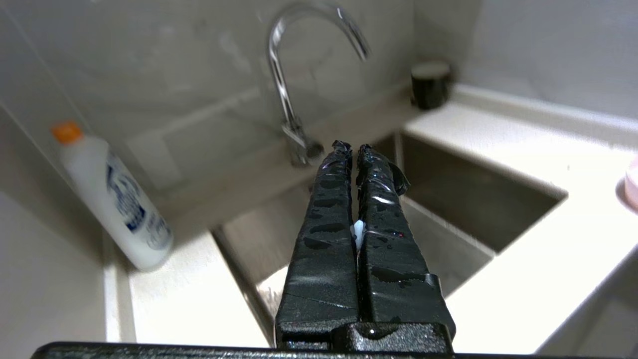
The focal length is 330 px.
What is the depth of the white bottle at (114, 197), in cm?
52.4
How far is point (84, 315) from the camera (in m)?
0.441
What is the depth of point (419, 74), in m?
0.791
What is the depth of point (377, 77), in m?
0.849
